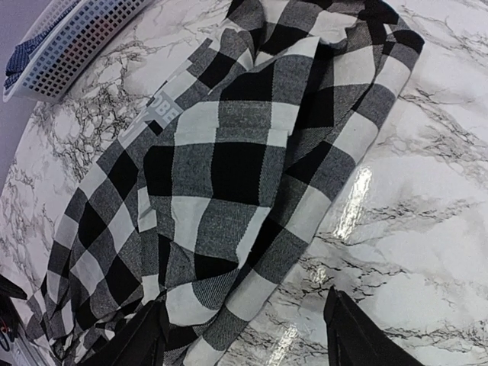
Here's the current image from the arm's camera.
To reach the white plastic basket at (95, 20), how far do I go left or right, up or down, forward or back? Roughly is fine. Answer: 0.23 m to the left, 0.18 m up, 0.34 m forward
Are you pointing at the cloth at (199, 209) closely enough that the miss is under 0.01 m? Yes or no? Answer: no
Ignoring left-right and up-down, how far ahead of the fingers along the gripper's axis is the cloth at (199, 209)? Roughly is fine. Answer: 0.09 m
